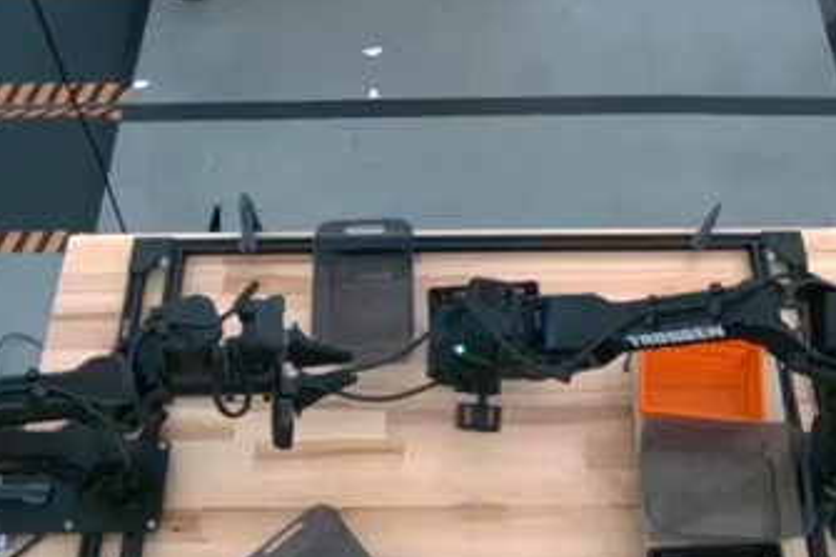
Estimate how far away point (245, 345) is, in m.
0.853
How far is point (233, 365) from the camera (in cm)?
86.1
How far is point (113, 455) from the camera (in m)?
0.913
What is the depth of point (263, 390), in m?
0.889
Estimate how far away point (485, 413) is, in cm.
93.9
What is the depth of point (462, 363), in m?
0.897
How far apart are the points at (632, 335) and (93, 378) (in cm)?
54.4
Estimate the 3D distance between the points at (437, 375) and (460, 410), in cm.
6.4
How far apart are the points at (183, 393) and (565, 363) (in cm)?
41.5
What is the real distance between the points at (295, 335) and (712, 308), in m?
0.455
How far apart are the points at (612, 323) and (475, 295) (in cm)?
21.8
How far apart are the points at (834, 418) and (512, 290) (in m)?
0.381
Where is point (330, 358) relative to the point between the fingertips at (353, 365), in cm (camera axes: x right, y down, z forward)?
-2.7, -0.9, 0.6
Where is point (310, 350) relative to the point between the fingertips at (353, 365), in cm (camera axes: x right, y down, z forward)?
-4.8, -1.7, -0.7
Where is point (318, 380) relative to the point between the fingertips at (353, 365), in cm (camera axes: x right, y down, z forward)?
-3.4, 1.7, -3.9
